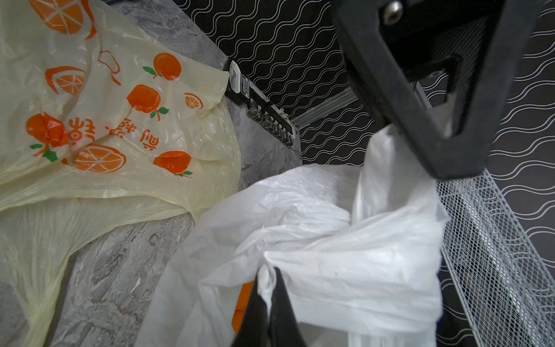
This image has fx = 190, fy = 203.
the spot at <393, 100> z distance from camera: 7.9 cm
the spot at <196, 53> distance from lens: 44.9 cm
shallower of the spot at <116, 204> and the spot at <281, 95>: The spot at <116, 204>
3D dist the spot at <416, 149> to the spot at <92, 135>: 31.7 cm
the spot at <128, 179> depth (from camera): 24.6 cm
